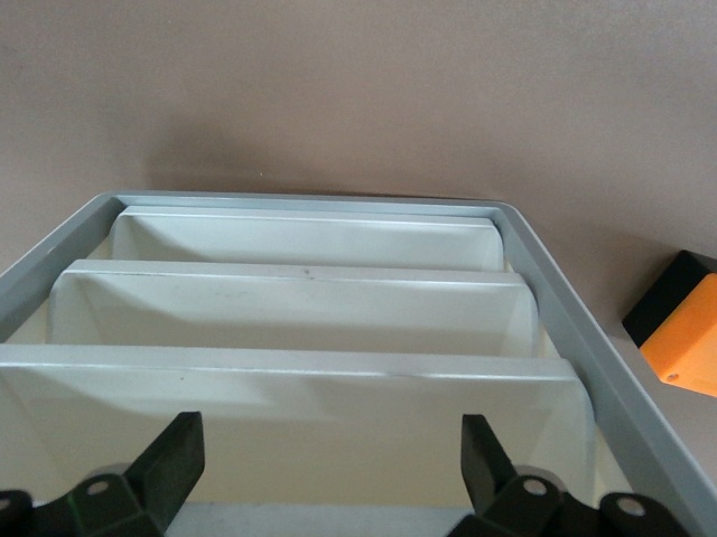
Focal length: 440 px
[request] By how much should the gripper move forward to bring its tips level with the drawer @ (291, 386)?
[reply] 20 mm
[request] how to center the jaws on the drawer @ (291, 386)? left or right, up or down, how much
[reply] 19 mm to the left, then 13 mm up
